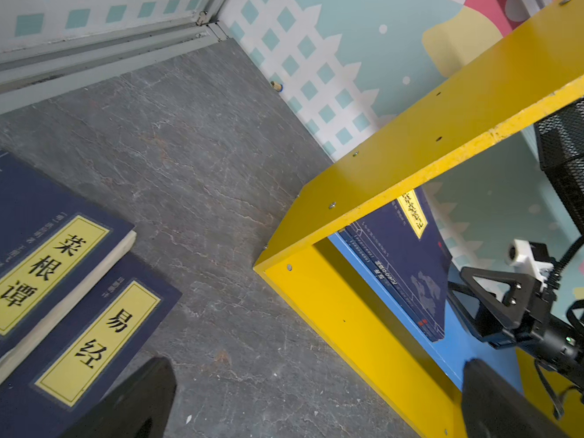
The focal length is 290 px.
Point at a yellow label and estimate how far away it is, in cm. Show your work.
Pixel: (9, 300)
Edge pixels: (24, 259), (50, 291)
Span in pixels = √((50 − 24)² + (291 − 259)²) = 41 px
Real span ≈ 3.2 cm
Depth = focal length × real span ÷ span in pixels = 290 × 3.2 ÷ 41 = 22.6 cm
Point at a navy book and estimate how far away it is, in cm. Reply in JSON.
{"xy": [395, 237], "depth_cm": 36.3}
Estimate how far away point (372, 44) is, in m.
0.557
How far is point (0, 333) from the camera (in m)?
0.195
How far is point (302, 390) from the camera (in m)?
0.376
